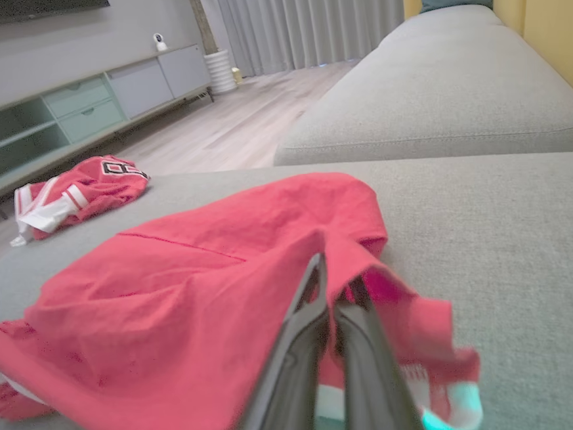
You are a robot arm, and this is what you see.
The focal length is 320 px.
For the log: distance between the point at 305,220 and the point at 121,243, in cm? 12.2 cm
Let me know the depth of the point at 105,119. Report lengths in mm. 2300 mm
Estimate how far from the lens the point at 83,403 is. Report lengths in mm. 160 mm
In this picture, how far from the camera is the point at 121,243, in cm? 22.4 cm
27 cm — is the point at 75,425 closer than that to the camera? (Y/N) Y
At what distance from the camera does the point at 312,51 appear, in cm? 364.3 cm
